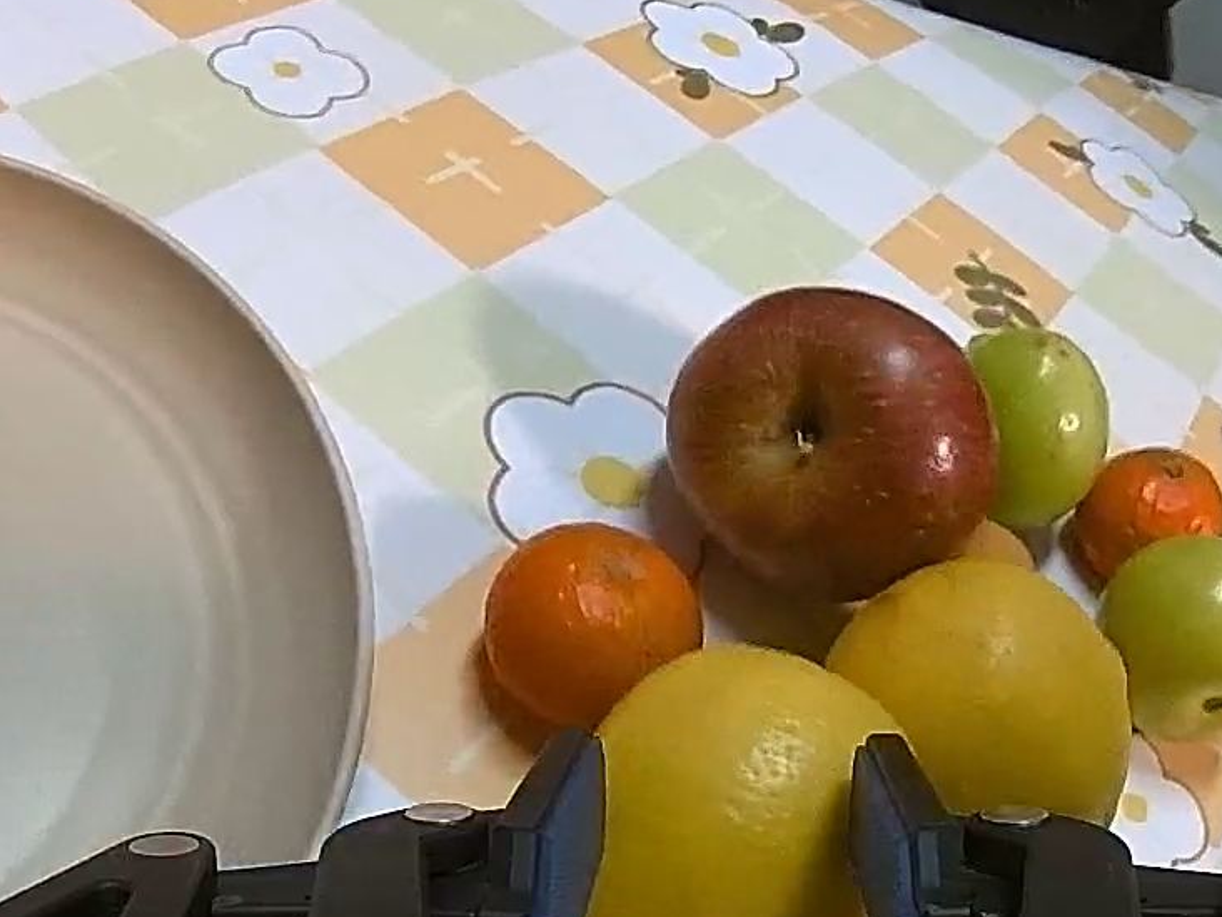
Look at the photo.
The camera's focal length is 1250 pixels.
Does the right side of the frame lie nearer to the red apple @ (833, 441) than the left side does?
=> yes
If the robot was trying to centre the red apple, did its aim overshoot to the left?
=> yes
